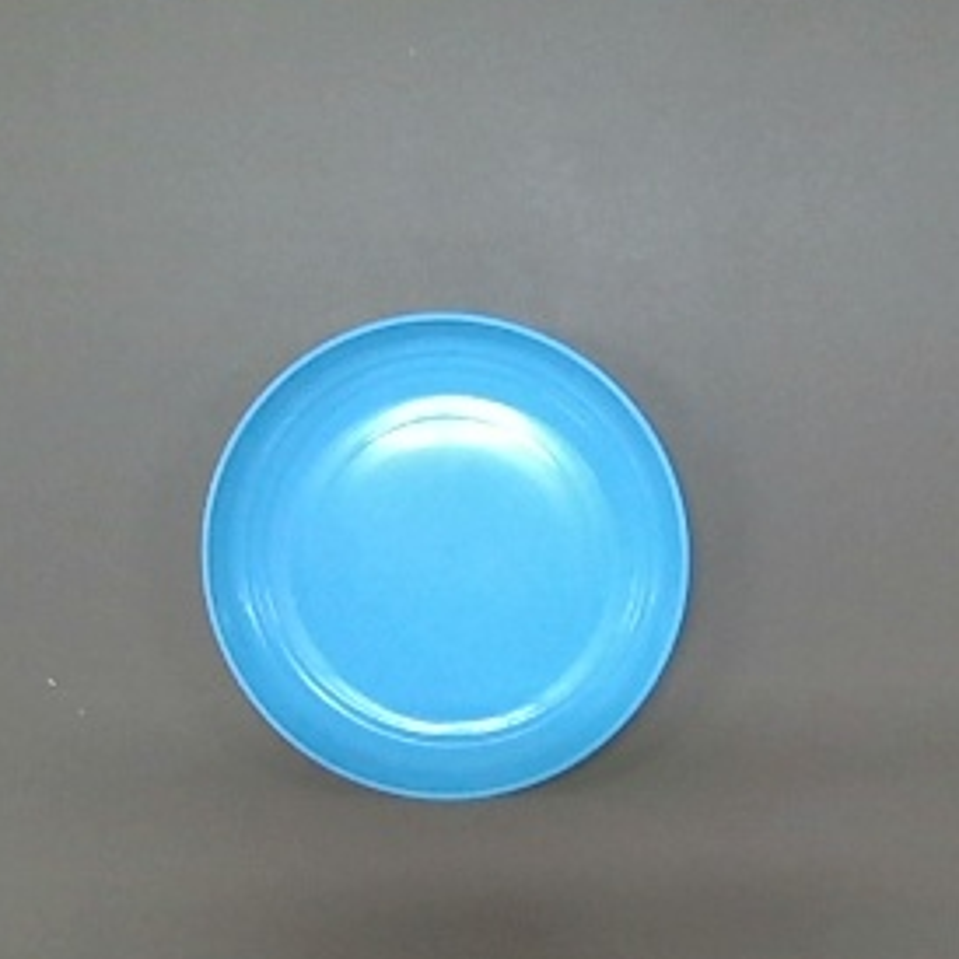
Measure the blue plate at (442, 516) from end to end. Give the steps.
True size ≈ 19.7 cm
Endpoints: (446, 316), (446, 799)
Size in the image = 799 − 316 = 483 px
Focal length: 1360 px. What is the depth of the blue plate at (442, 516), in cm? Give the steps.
Depth = focal length × true size ÷ size in the image = 1360 × 19.7 ÷ 483 = 55.5 cm
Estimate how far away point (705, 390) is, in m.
0.563
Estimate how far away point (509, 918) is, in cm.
59.5
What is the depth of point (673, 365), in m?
0.562
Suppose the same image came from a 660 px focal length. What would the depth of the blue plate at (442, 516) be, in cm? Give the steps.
Depth = focal length × true size ÷ size in the image = 660 × 19.7 ÷ 483 = 26.9 cm
